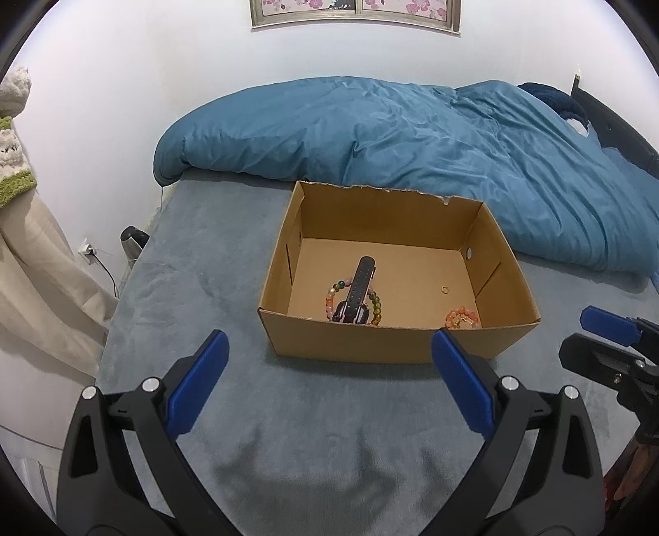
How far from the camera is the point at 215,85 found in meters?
1.321

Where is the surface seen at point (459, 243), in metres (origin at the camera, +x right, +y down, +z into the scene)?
(0.231, -0.035, 0.415)

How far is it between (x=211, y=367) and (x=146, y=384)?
0.031m

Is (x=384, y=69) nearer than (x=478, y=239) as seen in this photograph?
No

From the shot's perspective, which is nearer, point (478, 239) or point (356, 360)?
point (356, 360)

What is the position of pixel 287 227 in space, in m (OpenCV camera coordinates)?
(-0.053, -0.042, 0.301)

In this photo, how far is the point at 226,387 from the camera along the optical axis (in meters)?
0.263

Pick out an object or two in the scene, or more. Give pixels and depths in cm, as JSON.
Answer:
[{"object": "grey bed cover", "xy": [214, 255], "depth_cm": 40.5}]

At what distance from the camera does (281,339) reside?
25.4 cm

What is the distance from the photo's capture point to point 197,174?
0.590 m

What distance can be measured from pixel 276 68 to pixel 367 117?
53.65 inches

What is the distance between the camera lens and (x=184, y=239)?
1.429 ft

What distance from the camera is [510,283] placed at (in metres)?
0.271

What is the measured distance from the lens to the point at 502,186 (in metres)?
0.398

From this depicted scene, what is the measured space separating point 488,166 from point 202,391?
0.590 m

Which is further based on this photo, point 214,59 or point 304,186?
point 214,59

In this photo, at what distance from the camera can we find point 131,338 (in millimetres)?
292

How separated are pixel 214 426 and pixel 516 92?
1035 mm
